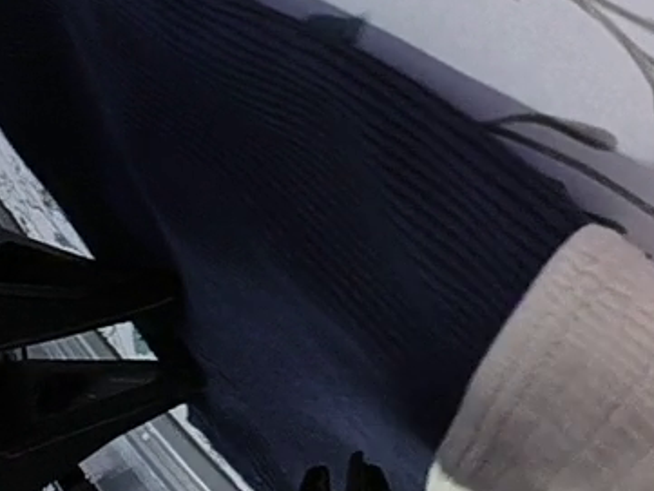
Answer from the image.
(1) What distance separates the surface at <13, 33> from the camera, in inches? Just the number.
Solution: 7
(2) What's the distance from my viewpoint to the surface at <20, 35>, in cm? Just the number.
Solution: 18
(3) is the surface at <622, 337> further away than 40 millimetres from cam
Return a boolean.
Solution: True
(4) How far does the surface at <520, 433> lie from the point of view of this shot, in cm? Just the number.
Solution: 8
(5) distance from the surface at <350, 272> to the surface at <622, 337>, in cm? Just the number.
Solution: 5
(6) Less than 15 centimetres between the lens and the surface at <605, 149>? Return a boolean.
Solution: True
